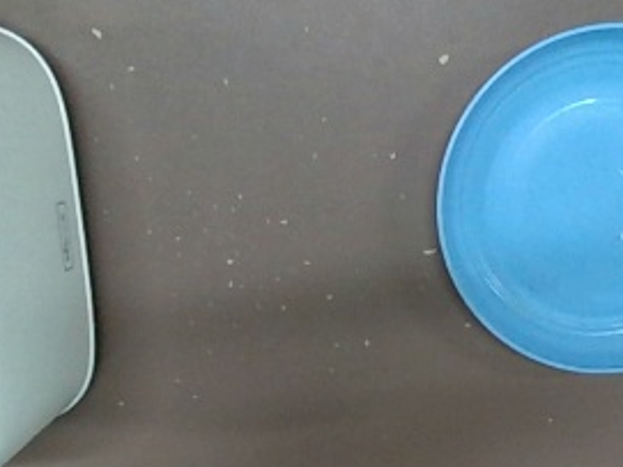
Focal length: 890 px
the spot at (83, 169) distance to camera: 54.0 centimetres
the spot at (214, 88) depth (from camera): 52.7 centimetres
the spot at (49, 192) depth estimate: 49.0 centimetres
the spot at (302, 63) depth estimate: 52.1 centimetres
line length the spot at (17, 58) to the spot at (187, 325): 17.6 centimetres
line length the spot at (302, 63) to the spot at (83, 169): 14.2 centimetres
